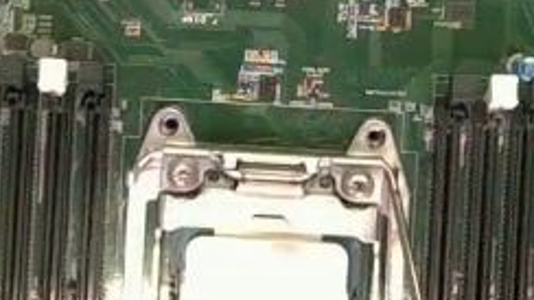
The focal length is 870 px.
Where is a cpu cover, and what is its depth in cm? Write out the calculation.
Location: (259, 160)
Opposite edges: (123, 279), (414, 279)
Apparent span = 414 - 123 = 291 px
Real span ≈ 7.8 cm
Depth = focal length * real span / apparent span = 870 * 7.8 / 291 = 23.3 cm
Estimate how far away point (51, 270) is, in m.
0.233
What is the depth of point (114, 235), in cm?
23.5
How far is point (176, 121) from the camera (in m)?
0.236
